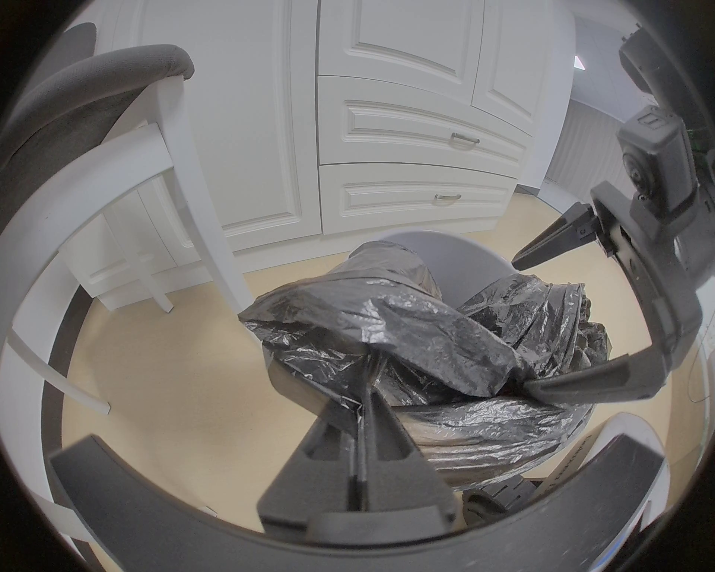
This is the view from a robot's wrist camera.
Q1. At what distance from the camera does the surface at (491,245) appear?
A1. 0.677 m

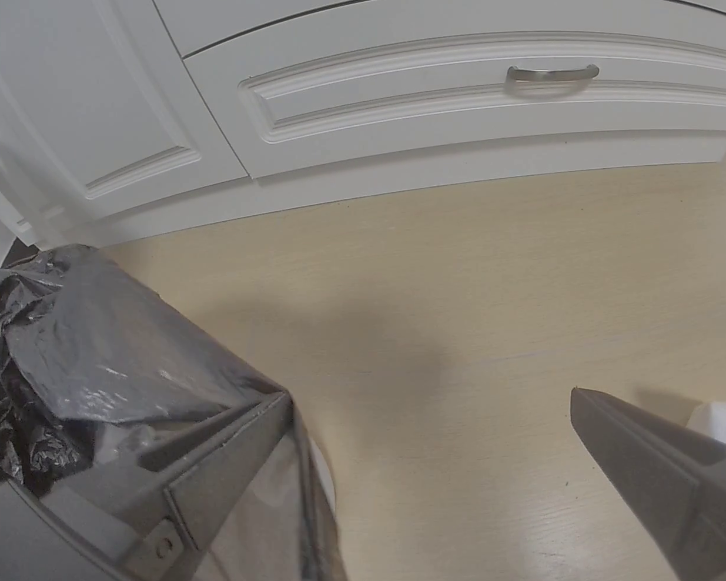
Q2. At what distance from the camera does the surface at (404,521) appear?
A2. 0.244 m

